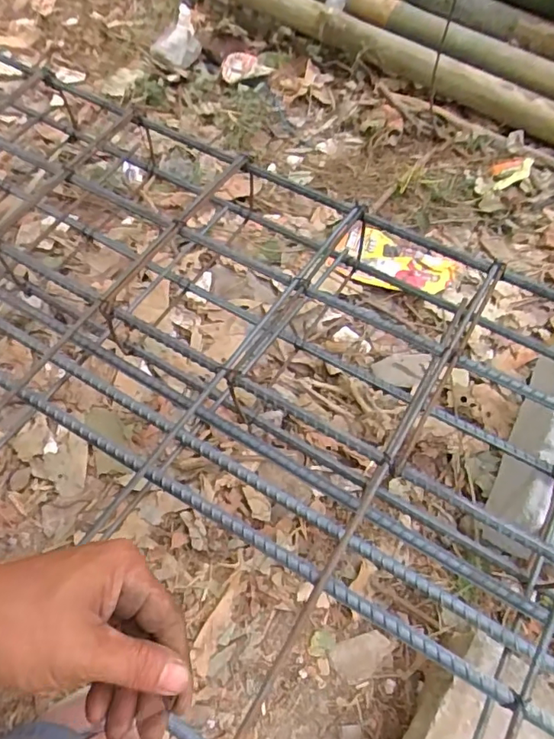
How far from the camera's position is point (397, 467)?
40.9 centimetres

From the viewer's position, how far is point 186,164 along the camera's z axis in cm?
84.3

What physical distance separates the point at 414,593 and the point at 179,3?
120.0 centimetres

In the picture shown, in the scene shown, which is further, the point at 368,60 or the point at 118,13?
the point at 118,13

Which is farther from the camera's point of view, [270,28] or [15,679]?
[270,28]

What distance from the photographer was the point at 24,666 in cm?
24.4

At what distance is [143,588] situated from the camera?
0.289 metres

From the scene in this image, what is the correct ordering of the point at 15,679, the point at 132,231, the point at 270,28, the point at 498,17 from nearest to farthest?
1. the point at 15,679
2. the point at 132,231
3. the point at 498,17
4. the point at 270,28

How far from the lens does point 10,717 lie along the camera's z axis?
46.5 centimetres

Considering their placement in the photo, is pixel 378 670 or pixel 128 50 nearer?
pixel 378 670

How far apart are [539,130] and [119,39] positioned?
0.803 metres

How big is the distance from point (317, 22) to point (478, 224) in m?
0.524

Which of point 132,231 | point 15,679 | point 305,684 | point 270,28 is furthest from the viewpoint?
point 270,28

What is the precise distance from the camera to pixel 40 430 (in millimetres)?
613

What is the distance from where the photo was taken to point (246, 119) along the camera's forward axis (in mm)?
903

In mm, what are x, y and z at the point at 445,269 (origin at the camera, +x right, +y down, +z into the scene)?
(246, -147, 762)

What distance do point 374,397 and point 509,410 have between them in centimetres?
16.3

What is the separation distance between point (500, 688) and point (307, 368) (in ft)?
1.333

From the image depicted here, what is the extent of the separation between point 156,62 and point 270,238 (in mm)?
461

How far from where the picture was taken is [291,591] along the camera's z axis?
52.7cm

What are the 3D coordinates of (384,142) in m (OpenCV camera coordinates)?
(0.185, -0.389, 0.893)

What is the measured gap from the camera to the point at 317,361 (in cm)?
65.6

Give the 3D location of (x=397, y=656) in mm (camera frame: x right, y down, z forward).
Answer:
(115, 275, 500)
